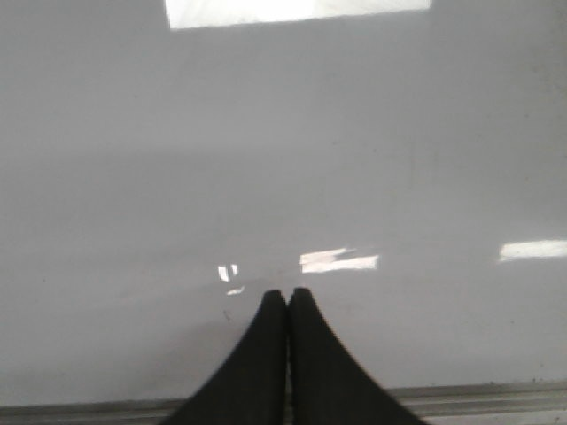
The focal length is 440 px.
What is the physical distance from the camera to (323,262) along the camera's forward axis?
0.150 meters

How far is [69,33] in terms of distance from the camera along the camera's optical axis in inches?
5.94

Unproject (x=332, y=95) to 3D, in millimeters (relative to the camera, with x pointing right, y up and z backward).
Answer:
(18, 37, -152)

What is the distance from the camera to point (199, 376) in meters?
0.149

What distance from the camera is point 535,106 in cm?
15.4

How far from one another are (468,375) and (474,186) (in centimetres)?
6.5

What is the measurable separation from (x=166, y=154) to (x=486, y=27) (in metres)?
0.120

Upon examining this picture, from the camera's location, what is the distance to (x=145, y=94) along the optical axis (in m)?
0.151

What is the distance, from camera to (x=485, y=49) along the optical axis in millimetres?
154

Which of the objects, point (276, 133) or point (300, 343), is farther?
point (276, 133)

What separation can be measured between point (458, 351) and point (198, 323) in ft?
0.293

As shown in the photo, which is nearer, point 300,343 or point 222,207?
point 300,343

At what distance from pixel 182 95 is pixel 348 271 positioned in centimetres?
8.4

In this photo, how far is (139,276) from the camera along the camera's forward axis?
149mm

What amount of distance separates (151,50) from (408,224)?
10.7 cm

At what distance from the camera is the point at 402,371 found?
0.149m

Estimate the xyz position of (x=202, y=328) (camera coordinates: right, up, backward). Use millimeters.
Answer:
(-27, -43, -149)

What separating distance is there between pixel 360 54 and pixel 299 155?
0.135ft

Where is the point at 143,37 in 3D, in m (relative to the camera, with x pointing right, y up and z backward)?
(-0.047, 0.057, -0.151)

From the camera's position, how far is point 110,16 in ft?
0.498
